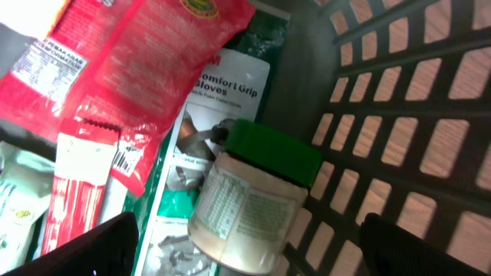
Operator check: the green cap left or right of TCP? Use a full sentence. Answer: To grasp the green cap, the jaws have to slide right.
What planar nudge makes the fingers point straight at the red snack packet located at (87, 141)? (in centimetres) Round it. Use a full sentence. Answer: The sideways and vertical offset from the gripper's axis to the red snack packet located at (87, 141) is 9 cm left and 1 cm up.
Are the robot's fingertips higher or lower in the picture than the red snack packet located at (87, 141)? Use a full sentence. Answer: The robot's fingertips are lower in the picture.
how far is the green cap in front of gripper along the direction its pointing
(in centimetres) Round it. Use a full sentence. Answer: To be level with the green cap, the gripper must still advance 6 cm.
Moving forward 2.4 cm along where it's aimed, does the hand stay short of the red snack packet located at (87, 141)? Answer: yes
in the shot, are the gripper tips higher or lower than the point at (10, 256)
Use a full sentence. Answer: The gripper tips are higher in the shot.
